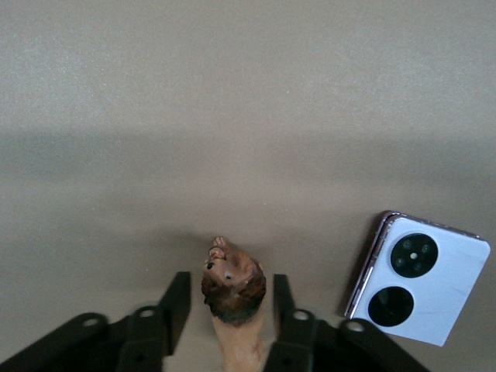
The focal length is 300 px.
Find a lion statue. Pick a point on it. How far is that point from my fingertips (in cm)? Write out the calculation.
Where the fingertips would meet: at (231, 302), depth ≈ 16.4 cm
Lion statue: at (234, 287), depth ≈ 14.7 cm
Ahead = object depth - fingertip depth = 14.7 - 16.4 = -1.7 cm
Right of the fingertips ≈ 0.2 cm
Down from the fingertips ≈ -1.4 cm
Distance = √(ahead² + right² + down²) = √((-1.7)² + 0.2² + (-1.4)²) = 2.2 cm
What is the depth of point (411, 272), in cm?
19.6
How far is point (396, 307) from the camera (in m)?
0.202
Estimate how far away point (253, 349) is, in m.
0.166
